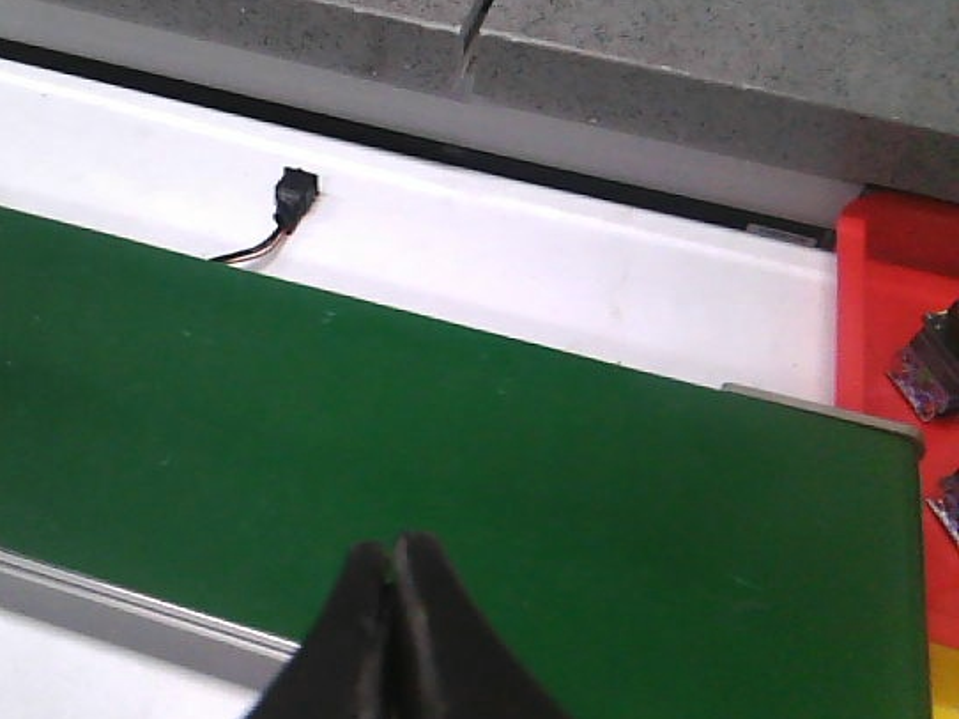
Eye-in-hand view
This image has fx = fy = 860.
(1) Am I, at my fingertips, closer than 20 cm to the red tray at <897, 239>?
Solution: No
